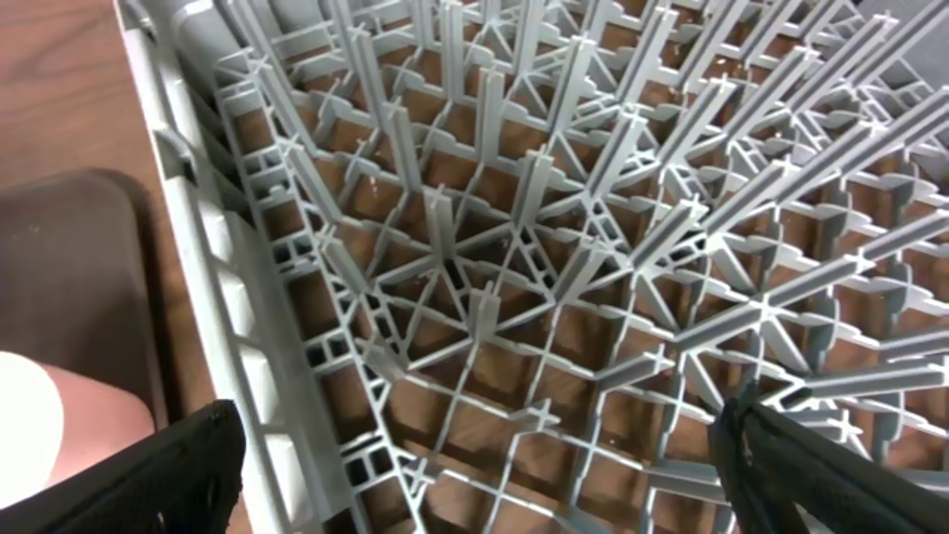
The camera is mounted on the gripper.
**Question:** Looking down the gripper's axis, how far ahead of the tips is the grey dishwasher rack seen at [490, 267], in cm?
**Answer:** About 18.5 cm

**Question:** what sideways move puts the gripper in line with the grey dishwasher rack seen at [490, 267], in cm?
**Answer:** 1.0 cm right

